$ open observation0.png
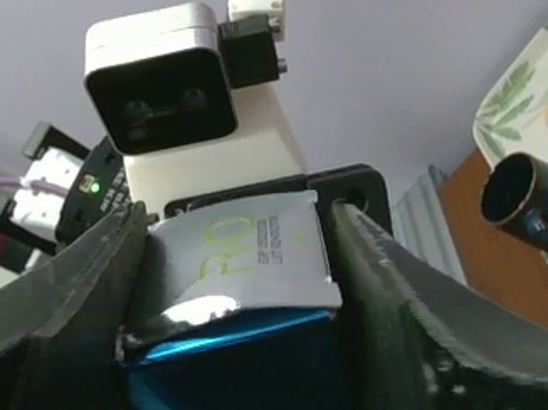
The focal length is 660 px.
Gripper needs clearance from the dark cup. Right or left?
left

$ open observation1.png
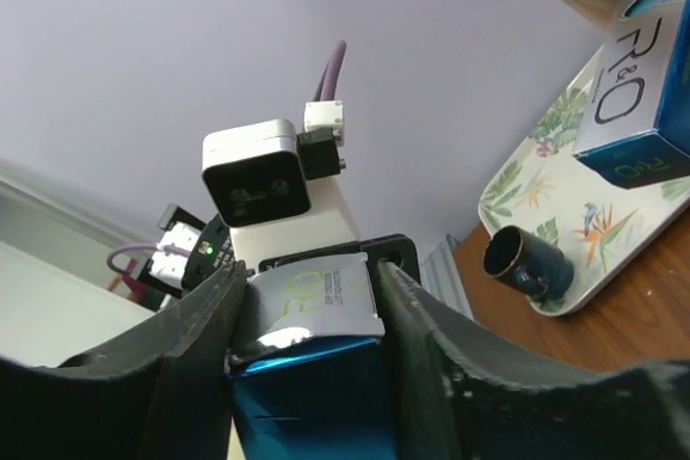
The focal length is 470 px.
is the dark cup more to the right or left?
right

